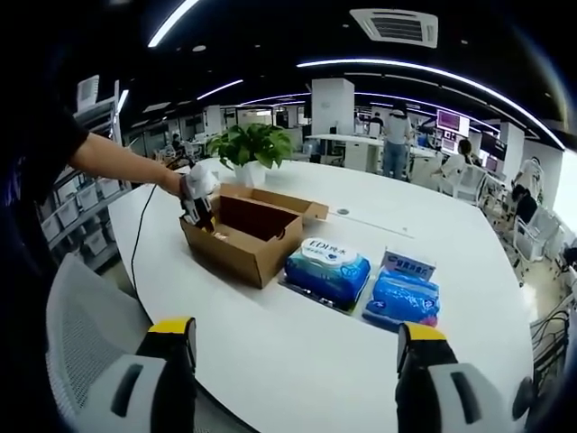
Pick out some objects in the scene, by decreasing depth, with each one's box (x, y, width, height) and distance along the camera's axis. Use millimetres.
green potted plant: [207, 124, 85, 63]; 669 mm
brown cardboard box: [180, 184, 148, 104]; 497 mm
blue tissue pack: [284, 238, 87, 71]; 306 mm
blue tissue pack: [362, 268, 78, 62]; 260 mm

